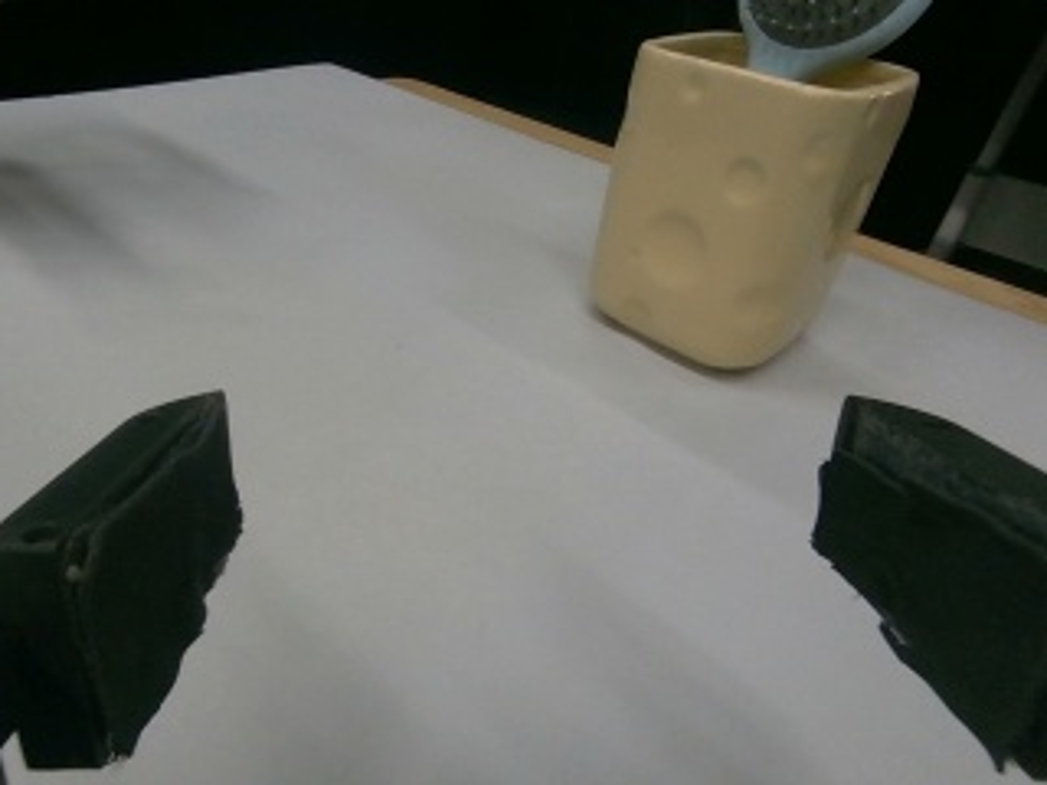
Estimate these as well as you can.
Operator: How much is the width of the cup at [744, 204], in centimeters? Round it. Digits only.
Robot: 9
Operator: Estimate how far from the lens the cup at [744, 204] is. Answer in centimeters. Round it. Digits only.
Robot: 24
